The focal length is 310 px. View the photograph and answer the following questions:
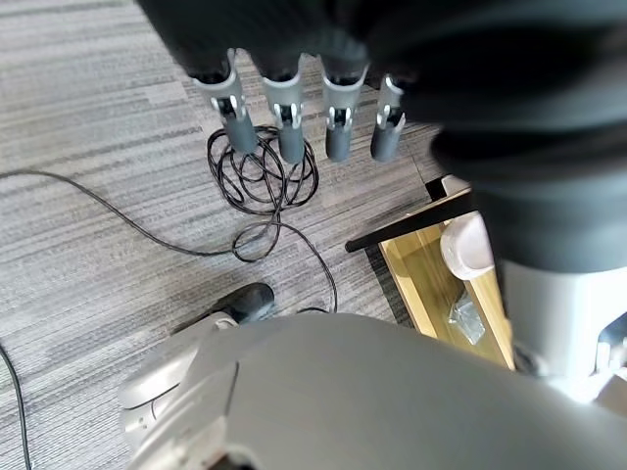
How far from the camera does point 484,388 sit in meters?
0.08

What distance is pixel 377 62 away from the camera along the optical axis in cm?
6.6

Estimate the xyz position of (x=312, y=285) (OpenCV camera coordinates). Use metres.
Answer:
(-0.018, 0.071, 0.661)

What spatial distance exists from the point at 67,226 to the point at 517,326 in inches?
25.43

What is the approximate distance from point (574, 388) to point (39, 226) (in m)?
0.68

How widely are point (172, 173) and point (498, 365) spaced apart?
2.065 ft

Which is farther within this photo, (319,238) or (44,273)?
(319,238)

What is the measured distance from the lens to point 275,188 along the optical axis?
658 millimetres

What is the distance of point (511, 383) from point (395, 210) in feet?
2.36

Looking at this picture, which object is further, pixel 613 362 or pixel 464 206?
pixel 464 206

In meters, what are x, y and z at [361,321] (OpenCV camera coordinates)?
(0.017, 0.028, 0.122)

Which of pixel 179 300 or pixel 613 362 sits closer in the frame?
pixel 613 362

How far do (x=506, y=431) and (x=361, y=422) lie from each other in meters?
0.03

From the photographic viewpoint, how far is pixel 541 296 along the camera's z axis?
0.07m

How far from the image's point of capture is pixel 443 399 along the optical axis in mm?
80

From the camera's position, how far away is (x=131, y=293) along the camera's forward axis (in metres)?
0.53

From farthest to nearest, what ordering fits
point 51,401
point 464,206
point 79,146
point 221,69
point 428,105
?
point 79,146
point 51,401
point 464,206
point 221,69
point 428,105

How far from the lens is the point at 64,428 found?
0.47 metres

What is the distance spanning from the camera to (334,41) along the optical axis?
0.220 ft

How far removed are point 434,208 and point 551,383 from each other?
0.38 metres

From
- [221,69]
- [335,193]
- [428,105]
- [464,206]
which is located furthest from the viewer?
[335,193]

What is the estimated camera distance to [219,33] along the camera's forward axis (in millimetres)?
68

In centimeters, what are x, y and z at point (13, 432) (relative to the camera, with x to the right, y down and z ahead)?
(-46.2, 27.1, 45.2)
